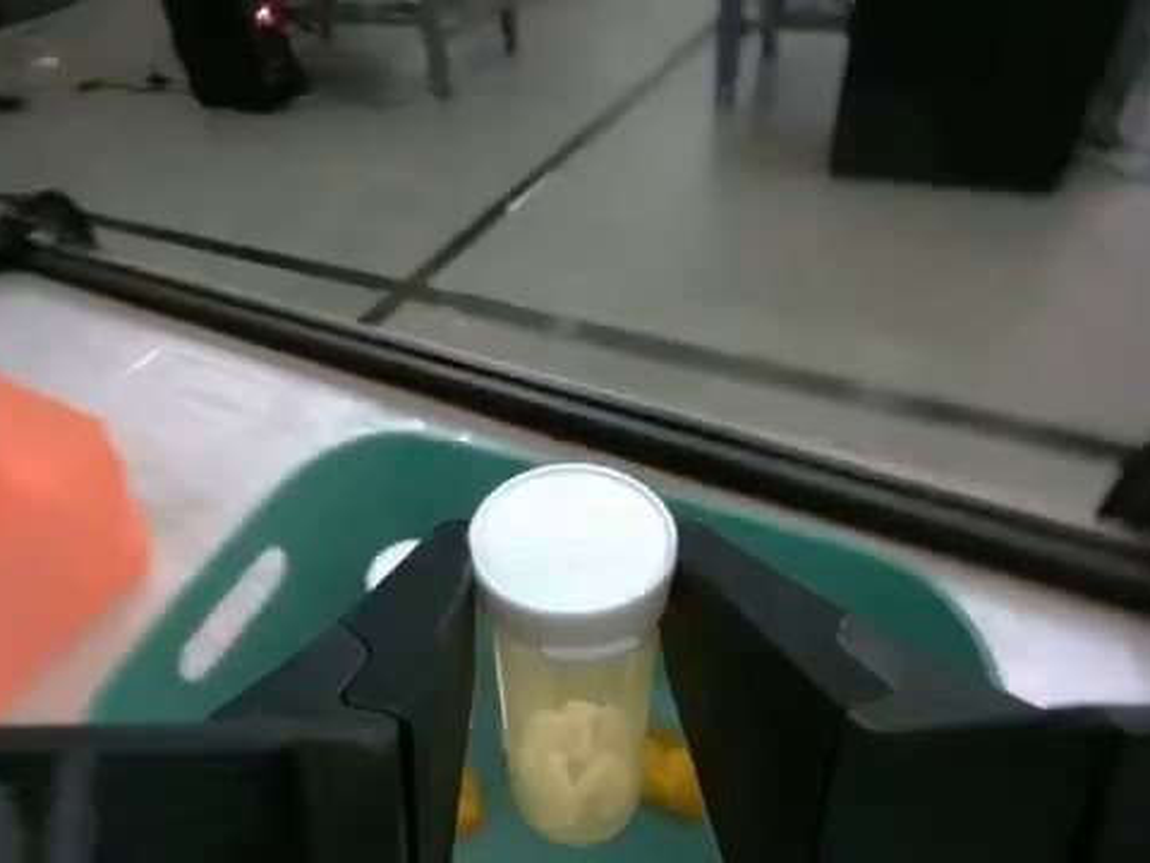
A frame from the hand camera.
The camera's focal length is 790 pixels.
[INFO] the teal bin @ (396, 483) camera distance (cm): 26.1
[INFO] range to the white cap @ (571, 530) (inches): 3.6
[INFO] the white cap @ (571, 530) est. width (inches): 0.9
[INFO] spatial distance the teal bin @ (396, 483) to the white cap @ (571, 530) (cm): 17.4
